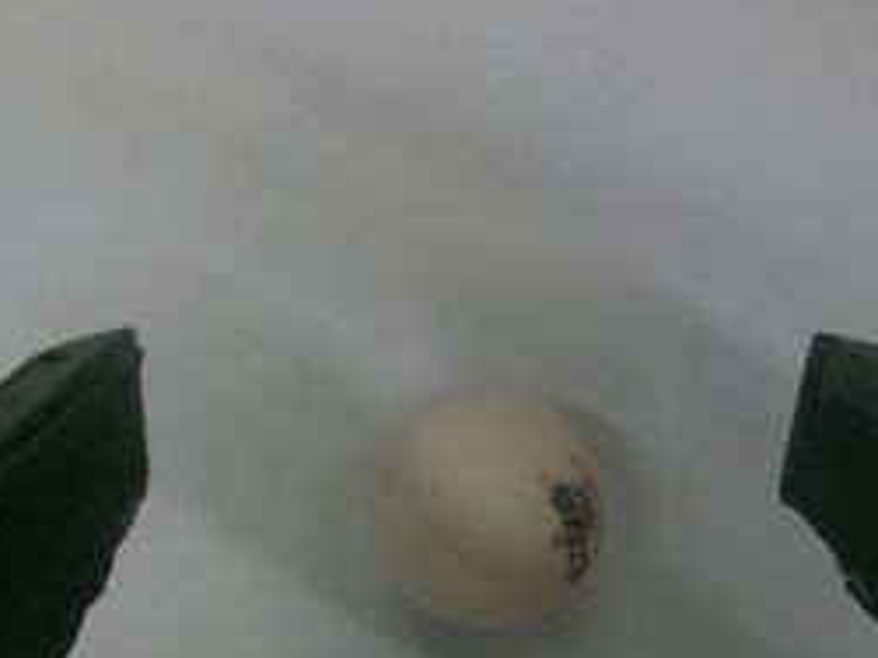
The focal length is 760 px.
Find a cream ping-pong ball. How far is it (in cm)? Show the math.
Position in the image: (487, 519)
Opposite edges: (489, 393), (489, 624)
Size in the image = 624 − 393 = 231 px
True size ≈ 3.7 cm
Distance from the camera = focal length × true size ÷ size in the image = 760 × 3.7 ÷ 231 = 12.2 cm
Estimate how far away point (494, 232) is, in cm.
17.2
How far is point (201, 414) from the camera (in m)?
0.160
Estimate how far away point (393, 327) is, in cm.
16.5
